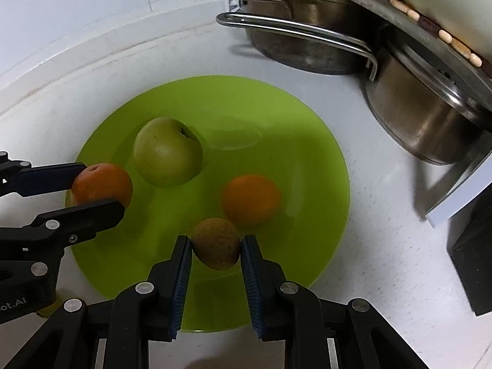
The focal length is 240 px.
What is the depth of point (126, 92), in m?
0.27
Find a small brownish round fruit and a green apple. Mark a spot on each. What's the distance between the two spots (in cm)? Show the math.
Small brownish round fruit: at (216, 241), depth ~ 11.5 cm
Green apple: at (167, 154), depth ~ 15.1 cm
Gap across the image ~ 5.5 cm
Depth gap = 15.1 - 11.5 = 3.6 cm
Straight-line distance = sqrt(gap across the image**2 + depth gap**2) = sqrt(5.5**2 + 3.6**2) = 6.6 cm
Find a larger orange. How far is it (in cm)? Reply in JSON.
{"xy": [103, 182], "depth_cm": 13.6}
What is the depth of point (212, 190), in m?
0.18
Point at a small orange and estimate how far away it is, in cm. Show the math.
Location: (250, 200)
Edge pixels: (223, 214), (276, 185)
Apparent size = sqrt((276 - 223)**2 + (214 - 185)**2) = 60 px
Actual size ~ 3.7 cm
Distance = focal length * actual size / apparent size = 240 * 3.7 / 60 = 14.8 cm
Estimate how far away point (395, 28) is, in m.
0.15
